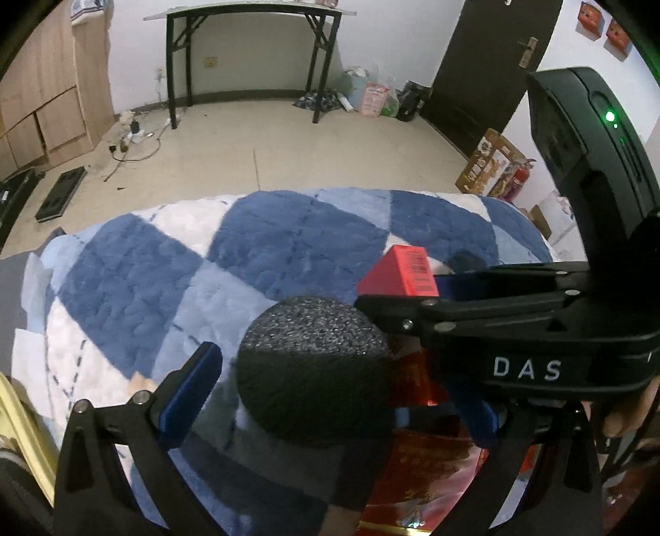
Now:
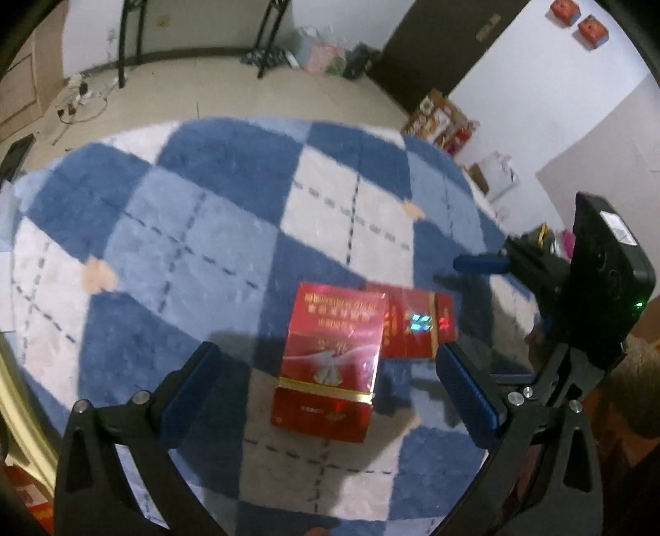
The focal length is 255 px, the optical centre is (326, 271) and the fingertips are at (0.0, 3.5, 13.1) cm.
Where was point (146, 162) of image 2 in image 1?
[196, 254]
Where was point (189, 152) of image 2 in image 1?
[248, 244]
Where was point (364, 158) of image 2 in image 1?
[454, 244]
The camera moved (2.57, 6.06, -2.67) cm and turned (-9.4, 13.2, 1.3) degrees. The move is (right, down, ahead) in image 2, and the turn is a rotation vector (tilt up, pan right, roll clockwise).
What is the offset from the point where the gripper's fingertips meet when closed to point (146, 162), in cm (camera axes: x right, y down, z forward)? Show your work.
In image 1: (196, 254)
Lens distortion: too large to triangulate
Depth by eye ~ 16.5 cm
Right of the camera ~ -15.7 cm
Down from the camera ~ -9.6 cm
From the fingertips = (right, down, depth) - fingertips = (-15.7, -9.6, 16.5) - (0.0, 3.5, 13.1) = (-15.7, -13.1, 3.4) cm
Between the fingers? no
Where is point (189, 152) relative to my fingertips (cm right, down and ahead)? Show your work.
In image 1: (248, 244)
Lens distortion: too large to triangulate
Depth by eye ~ 18.5 cm
Right of the camera ~ -12.3 cm
Down from the camera ~ -10.7 cm
From the fingertips = (right, down, depth) - fingertips = (-12.3, -10.7, 18.5) - (0.0, 3.5, 13.1) = (-12.3, -14.2, 5.4) cm
Between the fingers? no
